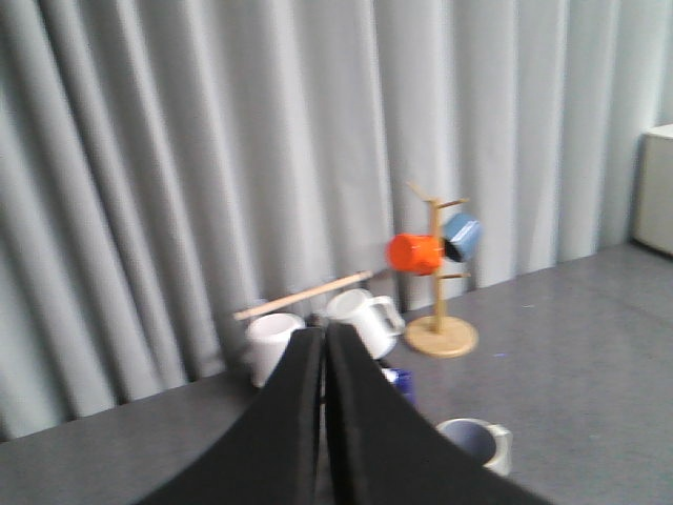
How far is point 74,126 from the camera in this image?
74.7 cm

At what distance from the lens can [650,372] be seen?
83.7 centimetres

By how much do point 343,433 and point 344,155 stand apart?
0.882 meters

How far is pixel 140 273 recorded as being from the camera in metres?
0.849

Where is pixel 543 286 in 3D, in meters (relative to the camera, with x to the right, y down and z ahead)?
(0.442, 0.123, 1.113)

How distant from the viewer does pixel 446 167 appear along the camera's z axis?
3.280ft

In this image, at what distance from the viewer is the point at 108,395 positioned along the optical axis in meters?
0.909

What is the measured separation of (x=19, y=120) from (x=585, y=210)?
3.539 feet

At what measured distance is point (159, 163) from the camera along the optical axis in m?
0.810

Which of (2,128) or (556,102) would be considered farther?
(556,102)

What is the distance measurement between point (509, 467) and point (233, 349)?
0.527 metres

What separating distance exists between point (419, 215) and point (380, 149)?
171 millimetres

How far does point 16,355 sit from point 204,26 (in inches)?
23.35

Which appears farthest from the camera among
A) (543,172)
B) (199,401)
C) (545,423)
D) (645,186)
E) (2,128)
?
(645,186)

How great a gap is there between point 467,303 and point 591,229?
0.341 meters

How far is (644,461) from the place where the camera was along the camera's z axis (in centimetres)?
68.9

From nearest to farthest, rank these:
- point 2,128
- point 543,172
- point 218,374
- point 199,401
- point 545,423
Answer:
point 2,128
point 545,423
point 199,401
point 218,374
point 543,172

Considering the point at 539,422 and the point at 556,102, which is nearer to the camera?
the point at 539,422

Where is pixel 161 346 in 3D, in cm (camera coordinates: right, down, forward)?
(-30.8, 20.6, 91.0)

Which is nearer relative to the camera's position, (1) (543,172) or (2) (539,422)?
(2) (539,422)

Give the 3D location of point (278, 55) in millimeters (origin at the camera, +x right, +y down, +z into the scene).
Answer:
(-93, -274, 816)

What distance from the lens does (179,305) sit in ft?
3.011

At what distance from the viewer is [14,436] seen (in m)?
0.858
